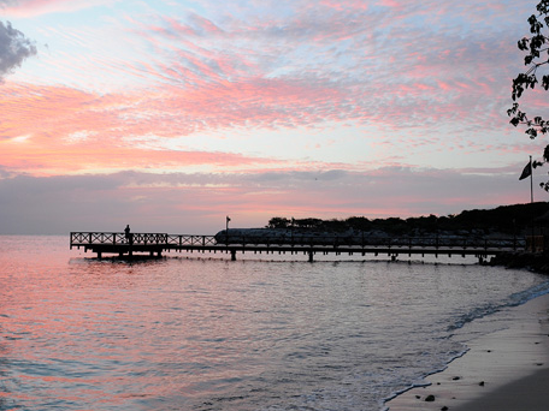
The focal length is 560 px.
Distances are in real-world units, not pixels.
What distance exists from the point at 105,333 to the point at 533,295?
747 inches

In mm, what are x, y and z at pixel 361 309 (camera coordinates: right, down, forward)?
(3528, 4215, 22513)

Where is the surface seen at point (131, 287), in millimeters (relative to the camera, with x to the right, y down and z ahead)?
(-8490, 4915, 33094)

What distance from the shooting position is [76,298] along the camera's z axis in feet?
91.7

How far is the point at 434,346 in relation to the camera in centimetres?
1317

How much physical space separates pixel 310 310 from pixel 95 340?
9270 mm

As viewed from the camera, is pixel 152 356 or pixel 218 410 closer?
pixel 218 410

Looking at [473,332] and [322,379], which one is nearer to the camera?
[322,379]

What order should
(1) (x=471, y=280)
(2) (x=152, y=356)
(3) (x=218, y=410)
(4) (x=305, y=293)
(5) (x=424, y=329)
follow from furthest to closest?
(1) (x=471, y=280) > (4) (x=305, y=293) > (5) (x=424, y=329) > (2) (x=152, y=356) > (3) (x=218, y=410)

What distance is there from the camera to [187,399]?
9.45 m

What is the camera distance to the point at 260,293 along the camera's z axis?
2943cm

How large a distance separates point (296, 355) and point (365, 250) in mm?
51146

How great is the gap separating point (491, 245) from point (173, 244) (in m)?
40.2

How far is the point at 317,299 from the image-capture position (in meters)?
26.6

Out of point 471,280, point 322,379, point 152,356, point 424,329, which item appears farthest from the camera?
point 471,280

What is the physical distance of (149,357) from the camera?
1327 centimetres

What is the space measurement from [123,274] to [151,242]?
28347 mm

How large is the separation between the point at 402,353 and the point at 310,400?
14.3ft

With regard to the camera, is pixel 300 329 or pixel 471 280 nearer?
pixel 300 329

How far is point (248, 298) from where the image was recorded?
88.5 feet

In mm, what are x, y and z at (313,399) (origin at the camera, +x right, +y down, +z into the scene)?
(626, 3115, 8895)

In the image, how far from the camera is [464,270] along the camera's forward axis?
49882 mm

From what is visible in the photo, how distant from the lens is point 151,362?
12742mm
